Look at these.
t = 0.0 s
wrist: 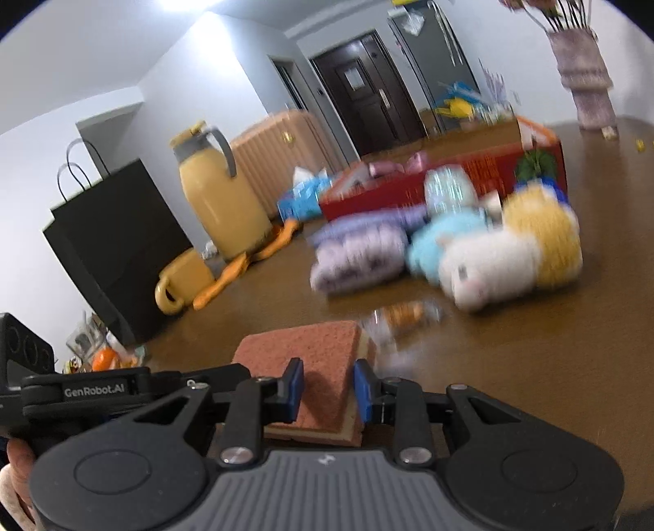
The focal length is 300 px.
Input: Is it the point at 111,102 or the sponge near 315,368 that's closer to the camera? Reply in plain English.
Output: In the depth comparison of the point at 111,102 and the sponge near 315,368, the closer one is the sponge near 315,368.
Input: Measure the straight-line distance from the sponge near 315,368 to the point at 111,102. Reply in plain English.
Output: A straight line from the sponge near 315,368 to the point at 111,102 would be 3884 millimetres long.
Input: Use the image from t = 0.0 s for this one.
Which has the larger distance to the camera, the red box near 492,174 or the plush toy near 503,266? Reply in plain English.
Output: Given the red box near 492,174 and the plush toy near 503,266, the farther one from the lens is the red box.
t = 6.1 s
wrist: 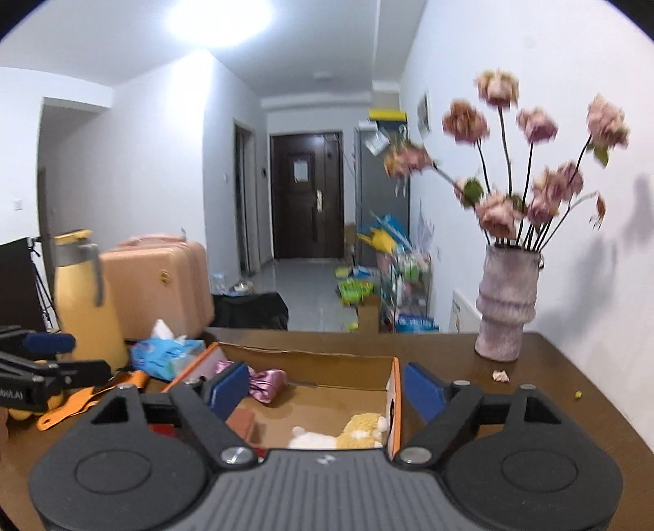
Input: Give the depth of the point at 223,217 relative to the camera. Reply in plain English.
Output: The point at 223,217 lies at roughly 3129 millimetres from the camera.
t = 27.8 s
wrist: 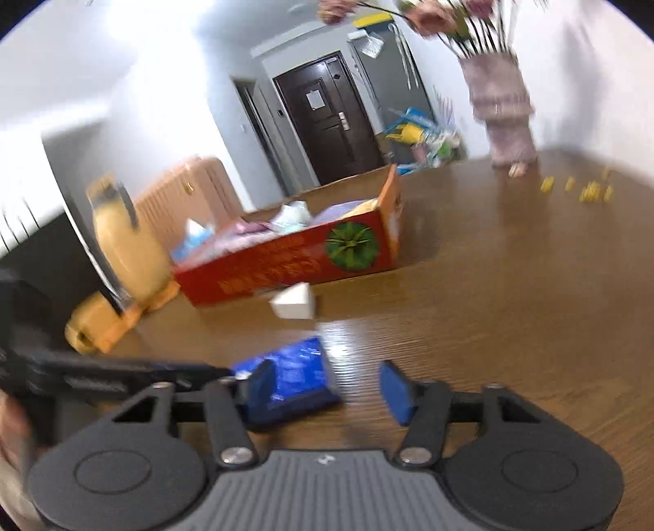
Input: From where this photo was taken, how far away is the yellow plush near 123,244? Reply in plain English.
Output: The estimated depth of the yellow plush near 123,244 from the camera is 581 millimetres.
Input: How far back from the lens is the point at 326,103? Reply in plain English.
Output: The point at 326,103 is at a depth of 4050 millimetres.
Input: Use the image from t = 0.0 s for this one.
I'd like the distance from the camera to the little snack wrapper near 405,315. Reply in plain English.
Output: The little snack wrapper near 405,315 lies at roughly 226 millimetres from the camera.
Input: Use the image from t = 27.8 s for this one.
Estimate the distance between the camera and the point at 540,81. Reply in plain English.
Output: The point at 540,81 is at a depth of 483 millimetres.
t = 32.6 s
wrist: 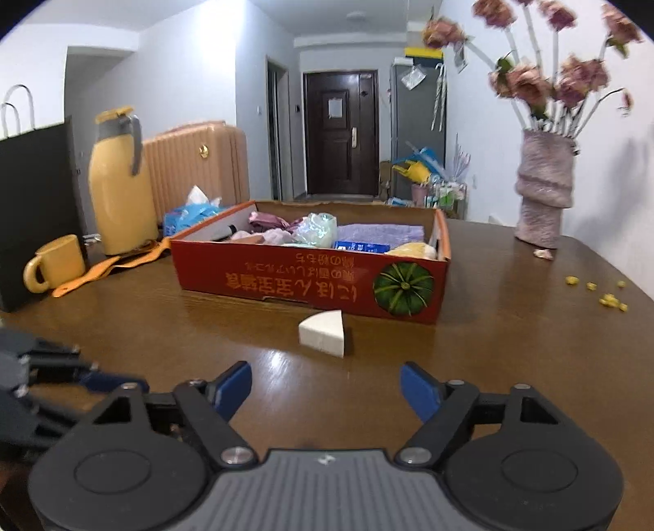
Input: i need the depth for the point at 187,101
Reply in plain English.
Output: From the look of it, the point at 187,101 is 2363 millimetres from the camera.
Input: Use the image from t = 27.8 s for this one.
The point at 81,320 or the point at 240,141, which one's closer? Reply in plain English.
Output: Comparing the point at 240,141 and the point at 81,320, the smaller distance from the camera belongs to the point at 81,320.
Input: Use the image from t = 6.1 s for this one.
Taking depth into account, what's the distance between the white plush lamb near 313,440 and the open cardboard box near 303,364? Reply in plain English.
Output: As the crow flies, the white plush lamb near 313,440 to the open cardboard box near 303,364 is 186 millimetres.
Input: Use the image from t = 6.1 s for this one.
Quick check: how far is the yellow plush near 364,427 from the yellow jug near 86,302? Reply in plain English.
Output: The direct distance between the yellow plush near 364,427 and the yellow jug near 86,302 works out to 551 millimetres.
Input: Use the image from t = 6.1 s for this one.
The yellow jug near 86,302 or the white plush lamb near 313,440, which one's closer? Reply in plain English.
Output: Out of the white plush lamb near 313,440 and the yellow jug near 86,302, closest to the camera is the white plush lamb.
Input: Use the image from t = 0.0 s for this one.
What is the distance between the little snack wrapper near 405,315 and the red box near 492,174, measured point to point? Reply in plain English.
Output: The straight-line distance between the little snack wrapper near 405,315 and the red box near 492,174 is 207 millimetres.
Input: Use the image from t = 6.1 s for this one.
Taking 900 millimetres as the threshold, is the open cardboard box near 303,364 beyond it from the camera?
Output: no
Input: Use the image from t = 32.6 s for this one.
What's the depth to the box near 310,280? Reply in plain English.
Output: The distance from the camera to the box near 310,280 comes out to 305 millimetres.
